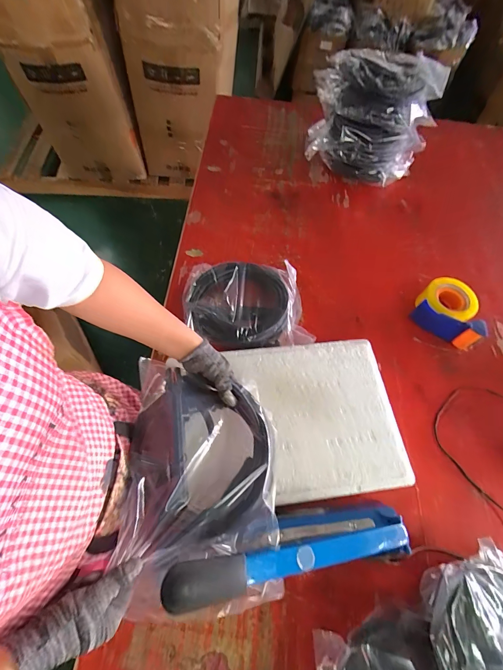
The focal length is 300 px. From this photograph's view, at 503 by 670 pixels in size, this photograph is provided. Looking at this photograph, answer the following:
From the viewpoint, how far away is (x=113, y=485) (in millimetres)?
410

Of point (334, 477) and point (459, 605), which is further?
point (334, 477)

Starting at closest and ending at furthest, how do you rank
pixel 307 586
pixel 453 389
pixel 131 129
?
pixel 307 586
pixel 453 389
pixel 131 129

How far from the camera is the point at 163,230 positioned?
1.76 meters

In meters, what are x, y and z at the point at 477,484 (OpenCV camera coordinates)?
(0.428, 0.284, 0.572)

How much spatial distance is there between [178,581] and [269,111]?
122.2 cm

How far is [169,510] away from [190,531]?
0.04 meters

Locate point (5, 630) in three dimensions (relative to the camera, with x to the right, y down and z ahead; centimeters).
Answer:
(-25.3, 30.3, 30.9)

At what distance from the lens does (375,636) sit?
395mm

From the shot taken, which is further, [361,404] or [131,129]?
[131,129]

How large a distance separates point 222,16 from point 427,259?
5.092 feet

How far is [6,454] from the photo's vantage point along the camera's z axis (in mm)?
223

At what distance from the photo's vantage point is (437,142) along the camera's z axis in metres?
0.77

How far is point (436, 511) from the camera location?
1.791 ft

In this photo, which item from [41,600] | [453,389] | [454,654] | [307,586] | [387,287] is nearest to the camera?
[41,600]

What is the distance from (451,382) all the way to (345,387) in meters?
0.26

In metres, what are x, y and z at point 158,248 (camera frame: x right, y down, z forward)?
(-0.560, -0.525, 1.823)

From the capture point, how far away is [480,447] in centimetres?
60.1

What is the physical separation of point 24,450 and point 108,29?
1843mm

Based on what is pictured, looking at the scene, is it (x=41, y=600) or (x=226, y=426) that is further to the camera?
(x=226, y=426)

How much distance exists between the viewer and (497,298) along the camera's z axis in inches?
28.95

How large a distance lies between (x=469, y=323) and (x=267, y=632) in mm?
680

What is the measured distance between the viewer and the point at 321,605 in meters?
0.49
